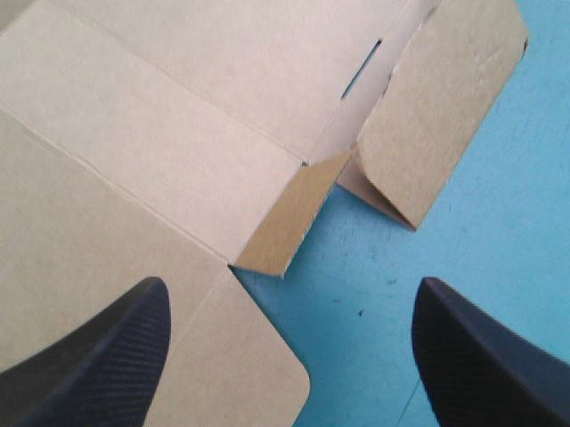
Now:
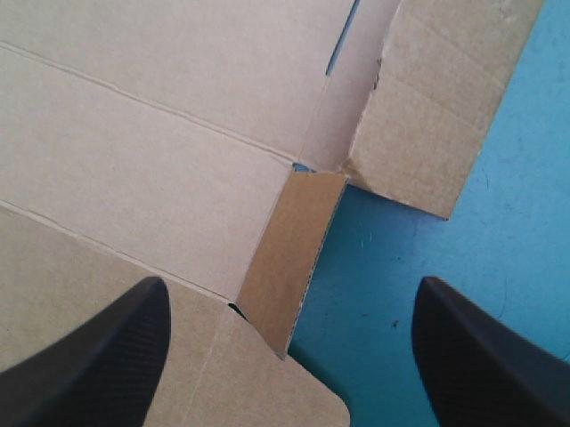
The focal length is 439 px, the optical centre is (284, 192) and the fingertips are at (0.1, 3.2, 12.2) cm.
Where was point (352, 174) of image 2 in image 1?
[355, 154]
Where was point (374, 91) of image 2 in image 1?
[383, 95]
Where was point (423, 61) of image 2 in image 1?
[419, 88]
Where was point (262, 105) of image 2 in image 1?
[287, 112]
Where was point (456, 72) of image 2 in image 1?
[440, 107]
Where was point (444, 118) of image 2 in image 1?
[426, 140]
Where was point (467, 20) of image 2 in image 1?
[452, 70]
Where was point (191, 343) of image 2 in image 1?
[186, 295]
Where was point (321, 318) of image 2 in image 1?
[300, 297]
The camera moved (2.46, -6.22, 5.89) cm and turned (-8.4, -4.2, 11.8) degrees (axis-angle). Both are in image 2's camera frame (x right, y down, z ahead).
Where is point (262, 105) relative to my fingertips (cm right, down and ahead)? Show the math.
In image 1: (287, 112)
Lens distortion: small
Without the rotation = (287, 112) rotated by (8.4, 4.2, -11.8) degrees = (296, 41)
Disparity in y = 41 - 105 = -64 px
Pixels from centre = 41 - 192 = -151 px
Depth = (focal length * move down - pixels from centre * move ahead) / disparity = (439 * (-6.22) - (-151) * 5.89) / (-64) = (-2730.58 - (-889.39)) / (-64) = -1841.19 / (-64) = 28.8 cm
Right of the camera = (x - centre x) * depth / focal length = (262 - 284) * 28.8 / 439 = -1.4 cm
Down from the camera = (y - centre y) * depth / focal length = (105 - 192) * 28.8 / 439 = -5.7 cm
From the fingertips = (right, down, depth) - fingertips = (-1.4, -5.7, 28.8) - (0.1, 3.2, 12.2) = (-1.5, -8.9, 16.6) cm
Would the fingertips close on that exact spot? no
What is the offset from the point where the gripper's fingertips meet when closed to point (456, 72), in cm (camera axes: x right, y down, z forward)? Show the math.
In image 1: (440, 107)
Lens distortion: small
Without the rotation = (440, 107) rotated by (8.4, 4.2, -11.8) degrees = (456, -2)
Disparity in y = -2 - 72 = -74 px
Pixels from centre = -2 - 192 = -194 px
Depth = (focal length * move down - pixels from centre * move ahead) / disparity = (439 * (-6.22) - (-194) * 5.89) / (-74) = (-2730.58 - (-1142.66)) / (-74) = -1587.92 / (-74) = 21.5 cm
Right of the camera = (x - centre x) * depth / focal length = (456 - 284) * 21.5 / 439 = 8.4 cm
Down from the camera = (y - centre y) * depth / focal length = (72 - 192) * 21.5 / 439 = -5.9 cm
From the fingertips = (right, down, depth) - fingertips = (8.4, -5.9, 21.5) - (0.1, 3.2, 12.2) = (8.3, -9.1, 9.3) cm
Would the fingertips close on that exact spot? no
